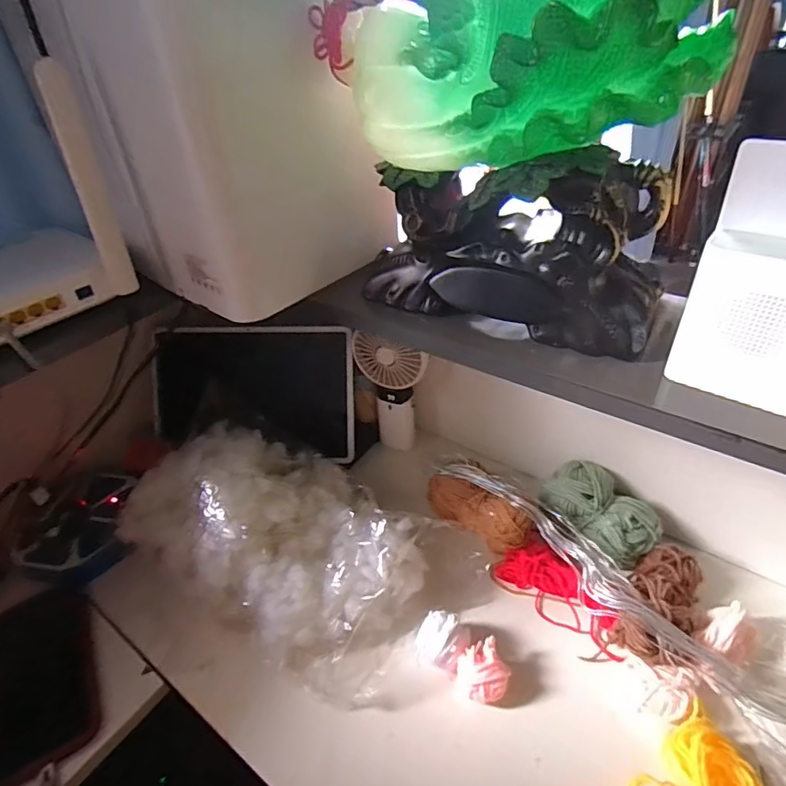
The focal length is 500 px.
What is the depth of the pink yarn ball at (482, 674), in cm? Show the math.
Endpoints: (489, 635), (488, 705)
True size ≈ 5.7 cm
Apparent size = sqrt((489 - 488)^2 + (705 - 635)^2) = 70 px
Depth = focal length * true size / apparent size = 500 * 5.7 / 70 = 40.7 cm
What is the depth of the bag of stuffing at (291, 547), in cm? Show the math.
Endpoints: (140, 479), (508, 680)
True size ≈ 39.6 cm
Apparent size = sqrt((508 - 140)^2 + (680 - 479)^2) = 419 px
Depth = focal length * true size / apparent size = 500 * 39.6 / 419 = 47.3 cm
